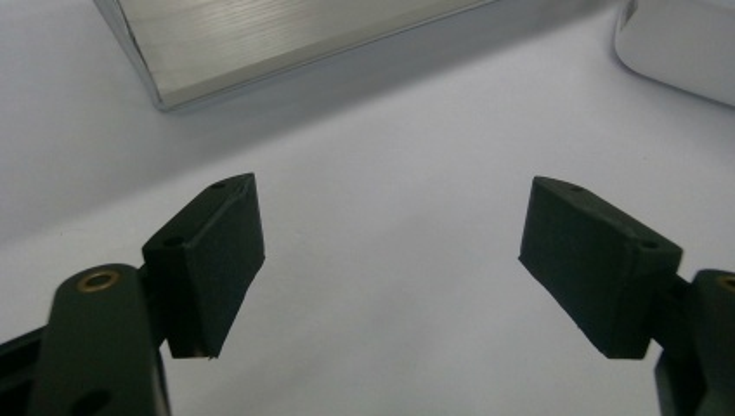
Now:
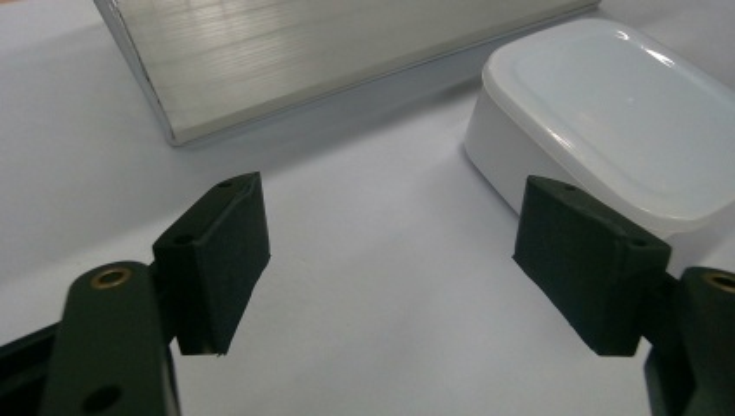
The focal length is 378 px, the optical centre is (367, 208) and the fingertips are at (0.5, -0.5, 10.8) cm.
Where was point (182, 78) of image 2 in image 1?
[169, 36]
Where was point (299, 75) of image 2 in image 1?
[298, 32]
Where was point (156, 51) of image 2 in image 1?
[141, 7]
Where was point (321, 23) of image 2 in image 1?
out of view
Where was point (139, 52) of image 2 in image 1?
[123, 9]
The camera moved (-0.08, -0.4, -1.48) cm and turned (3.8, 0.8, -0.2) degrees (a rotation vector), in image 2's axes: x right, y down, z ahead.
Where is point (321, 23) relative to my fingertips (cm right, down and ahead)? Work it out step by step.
In image 1: out of view, so can't triangulate
Estimated depth ≈ 28.5 cm
Right of the camera ≈ -3.5 cm
Down from the camera ≈ -14.1 cm
From the fingertips = (right, down, depth) − fingertips = (-3.5, -14.1, 28.5) − (0.5, -0.5, 10.8) = (-4.0, -13.6, 17.7) cm
Between the fingers? no
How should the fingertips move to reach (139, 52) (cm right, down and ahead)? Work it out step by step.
In image 1: (123, 9)
Lens distortion: small
With the camera's turn undone = (123, 9) rotated by (-3.8, -0.8, 0.2) degrees = (124, 38)
Disparity in x = 124 − 139 = -15 px
Pixels from centre = 124 − 367 = -243 px
Depth = (focal length × move right − pixels from centre × move ahead) / disparity = (378 × (-0.08) − (-243) × (-1.48)) / (-15) = (-30.24 − 359.64) / (-15) = -389.88 / (-15) = 26.0 cm
Right of the camera ≈ -15.9 cm
Down from the camera ≈ -10.8 cm
From the fingertips = (right, down, depth) − fingertips = (-15.9, -10.8, 26.0) − (0.5, -0.5, 10.8) = (-16.4, -10.3, 15.2) cm
Between the fingers? no
